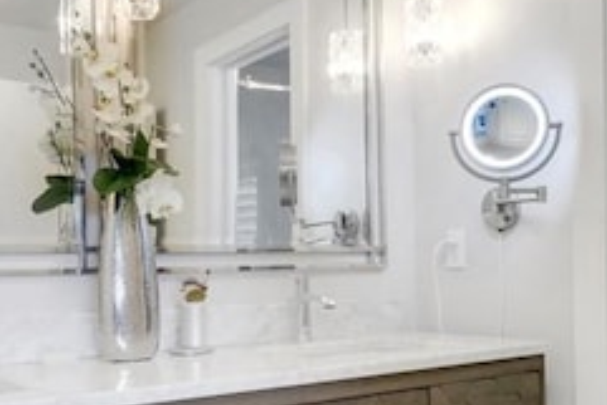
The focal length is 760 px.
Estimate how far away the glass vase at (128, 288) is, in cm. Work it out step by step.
Edge pixels: (129, 197), (128, 361)
True size: about 37.9 cm
Apparent size = sqrt((129 - 128)^2 + (361 - 197)^2) = 164 px
Distance from the camera = focal length * true size / apparent size = 760 * 37.9 / 164 = 175.6 cm
